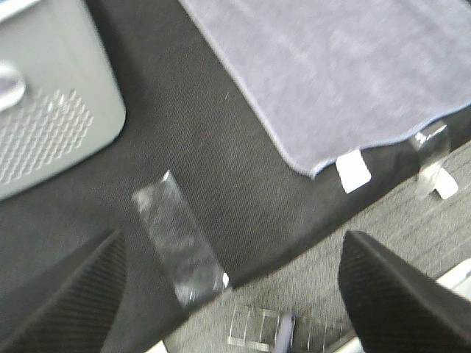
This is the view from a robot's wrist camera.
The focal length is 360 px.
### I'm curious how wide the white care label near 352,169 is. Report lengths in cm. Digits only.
3.0

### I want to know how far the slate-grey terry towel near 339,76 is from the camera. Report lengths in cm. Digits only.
43.4

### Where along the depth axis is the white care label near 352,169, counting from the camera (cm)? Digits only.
37.8

